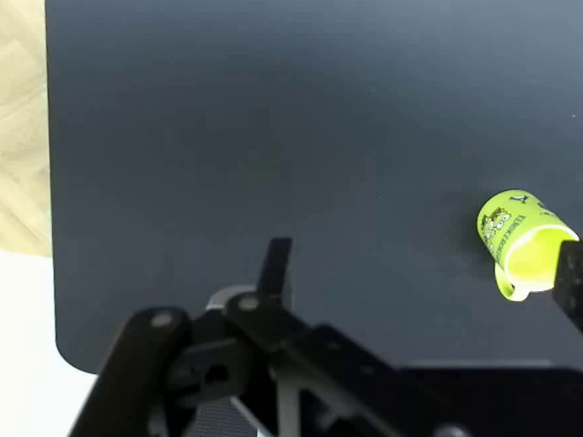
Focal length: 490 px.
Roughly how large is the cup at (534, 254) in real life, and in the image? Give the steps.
Physical size ≈ 12.4 cm
Edges: (511, 190), (548, 289)
Size in pixels = √((548 − 511)² + (289 − 190)²) = 106 px
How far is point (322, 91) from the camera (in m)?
0.539
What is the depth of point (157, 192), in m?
0.573
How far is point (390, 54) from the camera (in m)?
0.528
